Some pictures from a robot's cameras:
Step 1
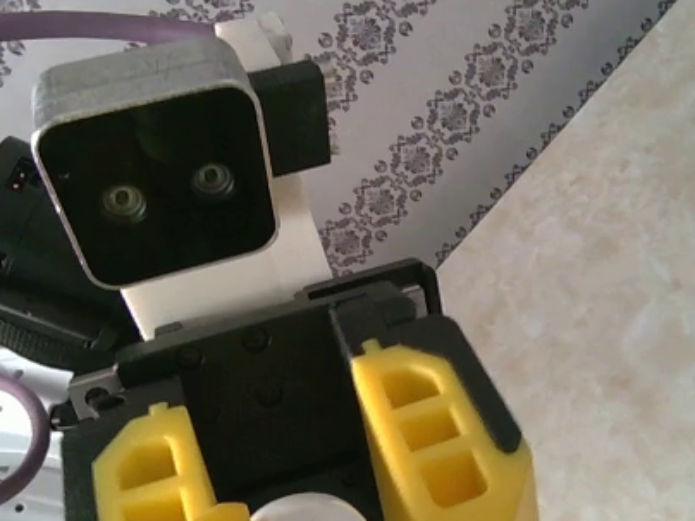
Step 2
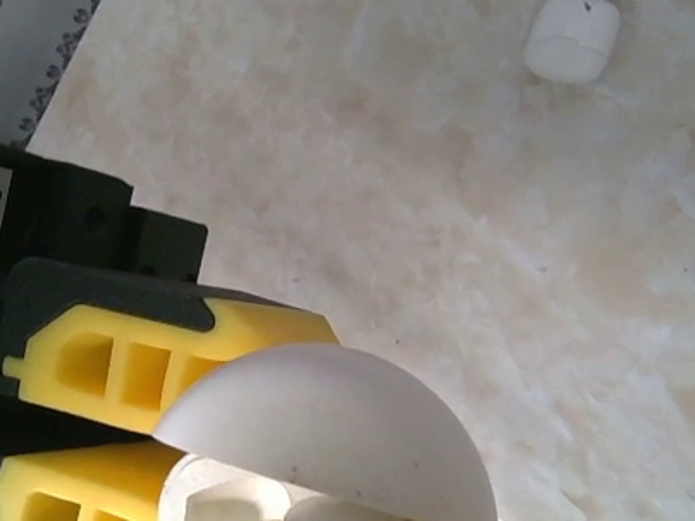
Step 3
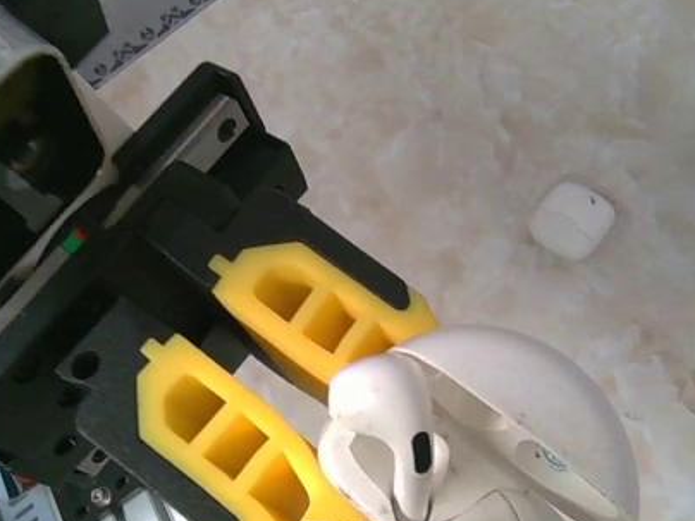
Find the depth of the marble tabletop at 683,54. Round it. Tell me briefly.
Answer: Roughly 0.47 m from the viewpoint.
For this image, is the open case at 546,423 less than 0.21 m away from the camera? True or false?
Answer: True
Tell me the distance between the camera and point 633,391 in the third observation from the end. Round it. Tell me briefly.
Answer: Around 0.48 m.
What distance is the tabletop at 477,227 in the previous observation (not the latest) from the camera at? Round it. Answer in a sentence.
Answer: It's roughly 0.40 m from the lens.
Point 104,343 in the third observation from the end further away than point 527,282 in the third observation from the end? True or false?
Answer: False
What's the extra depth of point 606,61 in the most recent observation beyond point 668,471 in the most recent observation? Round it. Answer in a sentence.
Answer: Point 606,61 in the most recent observation sits 0.11 m further back.
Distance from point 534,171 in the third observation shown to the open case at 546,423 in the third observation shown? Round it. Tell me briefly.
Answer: approx 0.39 m
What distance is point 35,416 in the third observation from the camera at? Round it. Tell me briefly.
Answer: Close to 0.14 m.
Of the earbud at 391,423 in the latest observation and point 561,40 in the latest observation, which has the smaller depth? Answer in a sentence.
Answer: That's the earbud at 391,423 in the latest observation.
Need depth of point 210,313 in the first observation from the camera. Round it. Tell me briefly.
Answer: 0.18 m.
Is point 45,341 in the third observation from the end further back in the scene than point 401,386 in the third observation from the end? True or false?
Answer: True
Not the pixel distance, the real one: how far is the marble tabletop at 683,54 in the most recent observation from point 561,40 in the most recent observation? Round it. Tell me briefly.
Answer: Roughly 0.08 m.
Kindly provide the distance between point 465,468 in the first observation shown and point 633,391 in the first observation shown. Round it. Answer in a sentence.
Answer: The distance is about 0.41 m.
